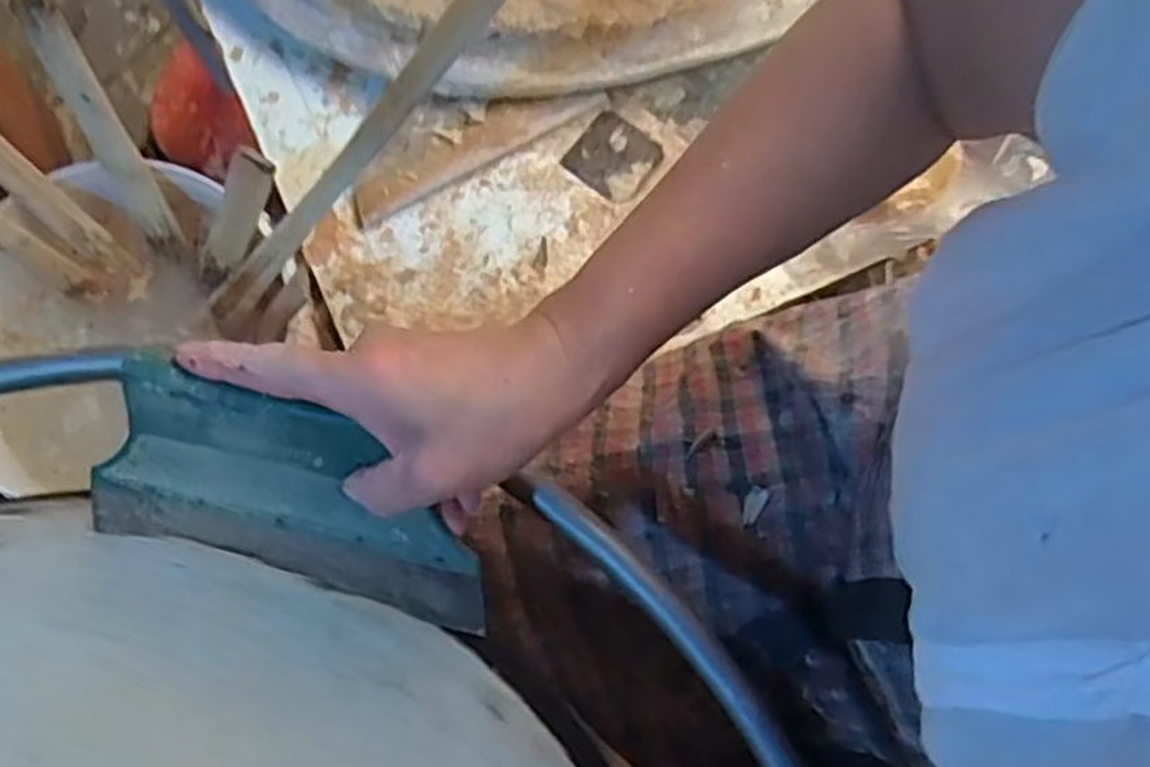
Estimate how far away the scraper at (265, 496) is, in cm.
38.5
